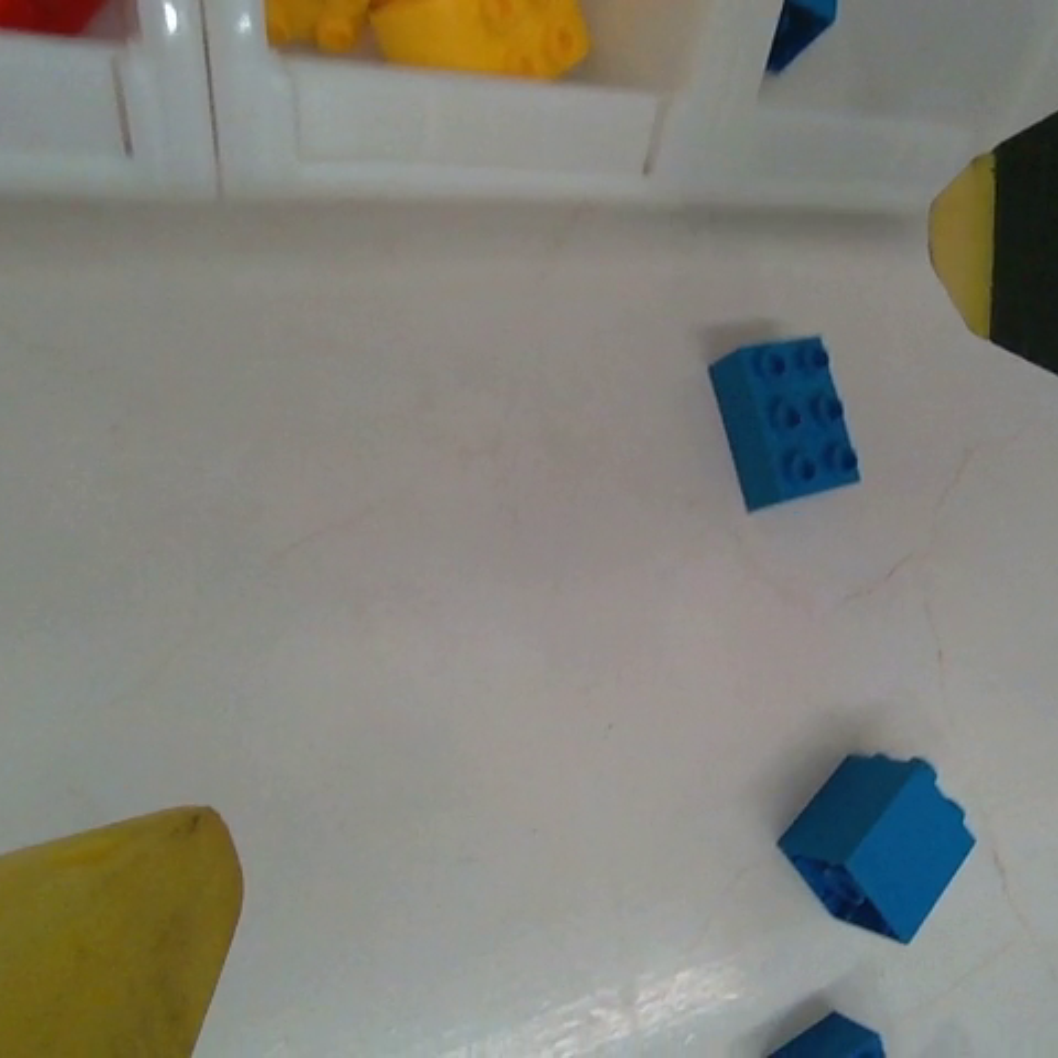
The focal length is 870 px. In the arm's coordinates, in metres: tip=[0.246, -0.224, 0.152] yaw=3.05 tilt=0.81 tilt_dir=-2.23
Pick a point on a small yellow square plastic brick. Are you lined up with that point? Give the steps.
Small yellow square plastic brick: at (523, 38)
Where the gripper would land if lowered straight down: (392, 775)
Error right in the image ≈ 0.016 m
Error up in the image ≈ 0.187 m
Image right, in the arm's axes = (cos(yaw), sin(yaw)) = (cos(3.05), sin(3.05)) = (-0.996, 0.091)
Image up, in the arm's axes = (-sin(yaw), cos(yaw)) = (-0.091, -0.996)
Move = error right × image right + error up × image up = 0.016 × (-0.996, 0.091) + 0.187 × (-0.091, -0.996) = (-0.033, -0.185) m
Goal = tip + move = (0.246, -0.224) + (-0.033, -0.185) = (0.213, -0.409) m
Length of the move = √((-0.033)² + (-0.185)²) = 0.188 m
Lined up (within 0.02 m)? 0.188 ≥ 0.02, so no
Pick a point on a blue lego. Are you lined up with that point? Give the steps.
Blue lego: at (781, 408)
Where the gripper would land if lowered straight down: (392, 775)
Error right in the image ≈ 0.101 m
Error up in the image ≈ 0.102 m
Image right, in the arm's axes = (cos(yaw), sin(yaw)) = (cos(3.05), sin(3.05)) = (-0.996, 0.091)
Image up, in the arm's axes = (-sin(yaw), cos(yaw)) = (-0.091, -0.996)
Move = error right × image right + error up × image up = 0.101 × (-0.996, 0.091) + 0.102 × (-0.091, -0.996) = (-0.110, -0.092) m
Goal = tip + move = (0.246, -0.224) + (-0.110, -0.092) = (0.136, -0.316) m
Length of the move = √((-0.110)² + (-0.092)²) = 0.143 m
Lined up (within 0.02 m)? 0.143 ≥ 0.02, so no
